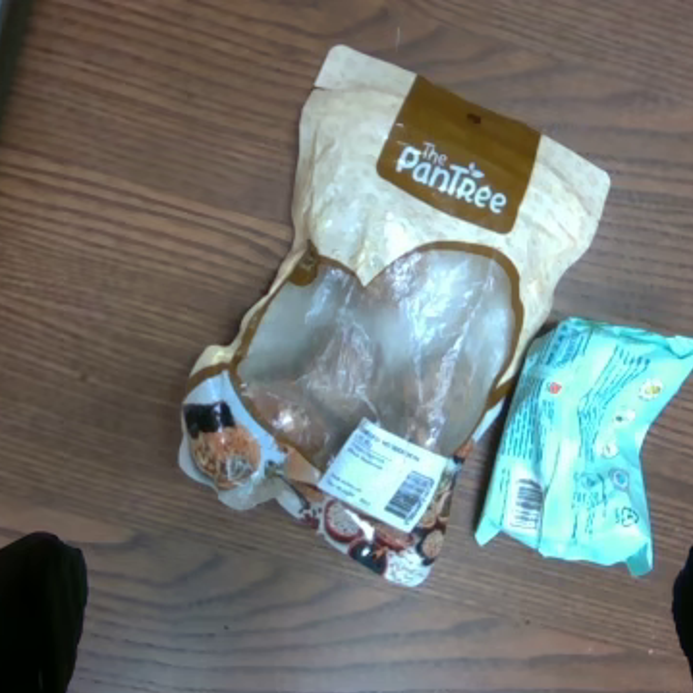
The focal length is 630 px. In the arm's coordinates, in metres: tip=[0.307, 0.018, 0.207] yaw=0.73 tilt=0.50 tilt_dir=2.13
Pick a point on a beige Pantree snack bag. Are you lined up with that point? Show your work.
Beige Pantree snack bag: at (340, 406)
Where the gripper would land: (332, 440)
Gap right in the picture ≈ 0.003 m
Gap up in the picture ≈ 0.016 m
Picture right, in the arm's axes = (cos(yaw), sin(yaw)) = (cos(0.73), sin(0.73)) = (0.745, 0.667)
Picture up, in the arm's axes = (-sin(yaw), cos(yaw)) = (-0.667, 0.745)
Move = gap right × picture right + gap up × picture up = 0.003 × (0.745, 0.667) + 0.016 × (-0.667, 0.745) = (-0.008, 0.014) m
Goal = tip + move = (0.307, 0.018) + (-0.008, 0.014) = (0.299, 0.032) m
Distance to move = √((-0.008)² + 0.014²) = 0.016 m
Lined up (within 0.02 m)? 0.016 < 0.02, so yes
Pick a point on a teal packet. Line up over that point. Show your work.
Teal packet: at (607, 373)
Where the gripper would land: (332, 440)
Gap right in the picture ≈ 0.124 m
Gap up in the picture ≈ 0.032 m
Picture right, in the arm's axes = (cos(yaw), sin(yaw)) = (cos(0.73), sin(0.73)) = (0.745, 0.667)
Picture up, in the arm's axes = (-sin(yaw), cos(yaw)) = (-0.667, 0.745)
Move = gap right × picture right + gap up × picture up = 0.124 × (0.745, 0.667) + 0.032 × (-0.667, 0.745) = (0.071, 0.107) m
Goal = tip + move = (0.307, 0.018) + (0.071, 0.107) = (0.378, 0.125) m
Distance to move = √(0.071² + 0.107²) = 0.128 m
Lined up to begin with (within 0.02 m)? 0.128 ≥ 0.02, so no
